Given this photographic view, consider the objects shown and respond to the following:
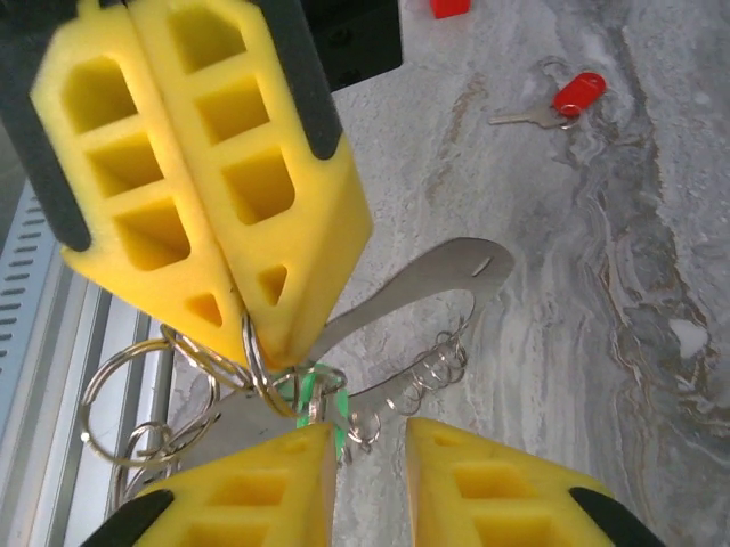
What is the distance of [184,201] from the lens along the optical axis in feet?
0.232

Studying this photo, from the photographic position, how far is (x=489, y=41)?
35.2 centimetres

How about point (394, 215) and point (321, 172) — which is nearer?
point (321, 172)

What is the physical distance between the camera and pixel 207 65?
75mm

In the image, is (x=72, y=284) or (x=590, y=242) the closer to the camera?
(x=590, y=242)

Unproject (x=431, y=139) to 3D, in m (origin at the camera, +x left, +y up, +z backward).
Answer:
(-0.046, 0.095, -0.316)

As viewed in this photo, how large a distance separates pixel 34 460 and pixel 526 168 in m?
0.346

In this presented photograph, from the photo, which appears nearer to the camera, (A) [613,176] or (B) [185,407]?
(B) [185,407]

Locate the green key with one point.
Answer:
(306, 398)

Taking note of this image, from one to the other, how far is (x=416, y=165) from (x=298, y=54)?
0.807 feet

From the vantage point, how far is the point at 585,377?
23.6 centimetres

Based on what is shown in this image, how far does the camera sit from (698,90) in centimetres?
31.0

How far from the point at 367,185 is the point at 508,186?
93 mm

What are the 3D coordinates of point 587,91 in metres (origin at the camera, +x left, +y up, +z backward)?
(-0.157, 0.129, -0.313)

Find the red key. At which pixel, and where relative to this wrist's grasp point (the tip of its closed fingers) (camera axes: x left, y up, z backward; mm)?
[577, 91], offset (-149, 165, -220)

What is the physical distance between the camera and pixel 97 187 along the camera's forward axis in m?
0.071

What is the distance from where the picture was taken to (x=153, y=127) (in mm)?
69

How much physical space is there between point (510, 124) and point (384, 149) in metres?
0.091

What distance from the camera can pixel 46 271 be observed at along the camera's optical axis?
30.2 centimetres
